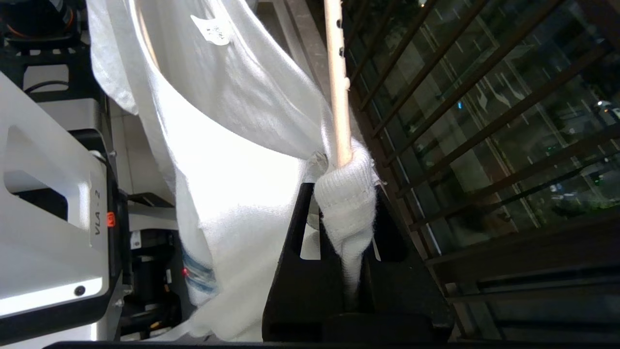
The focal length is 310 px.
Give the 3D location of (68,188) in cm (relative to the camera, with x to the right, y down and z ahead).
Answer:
(-32.1, 1.9, 41.0)

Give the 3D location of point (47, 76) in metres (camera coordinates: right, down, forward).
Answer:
(-0.463, -0.170, 0.545)

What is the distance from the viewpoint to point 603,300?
1.992 ft

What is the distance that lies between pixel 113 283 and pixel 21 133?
9.19 inches

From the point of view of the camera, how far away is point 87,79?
1.787 feet

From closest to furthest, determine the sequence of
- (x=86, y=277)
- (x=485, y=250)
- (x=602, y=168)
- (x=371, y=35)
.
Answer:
(x=86, y=277)
(x=602, y=168)
(x=485, y=250)
(x=371, y=35)

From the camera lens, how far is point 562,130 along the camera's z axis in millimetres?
624

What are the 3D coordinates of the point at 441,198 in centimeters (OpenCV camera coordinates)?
(42.0, 8.0, 102.3)

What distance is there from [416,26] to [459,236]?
66.9cm

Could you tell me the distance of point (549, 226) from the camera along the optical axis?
2.188ft

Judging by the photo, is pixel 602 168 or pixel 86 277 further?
pixel 602 168

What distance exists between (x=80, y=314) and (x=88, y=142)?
25.1 centimetres

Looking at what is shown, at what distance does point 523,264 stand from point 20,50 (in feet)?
3.701

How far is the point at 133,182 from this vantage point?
4.253 ft

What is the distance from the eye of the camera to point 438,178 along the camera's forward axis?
1014 mm

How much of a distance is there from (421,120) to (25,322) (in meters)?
1.040

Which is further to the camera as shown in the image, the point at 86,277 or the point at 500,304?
the point at 500,304

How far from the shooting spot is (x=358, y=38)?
1.307 meters

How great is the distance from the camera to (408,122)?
43.76 inches

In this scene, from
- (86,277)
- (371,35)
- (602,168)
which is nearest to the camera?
(86,277)

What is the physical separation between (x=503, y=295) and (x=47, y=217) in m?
0.968

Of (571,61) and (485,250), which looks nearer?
(571,61)

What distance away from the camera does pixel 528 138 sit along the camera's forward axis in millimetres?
692
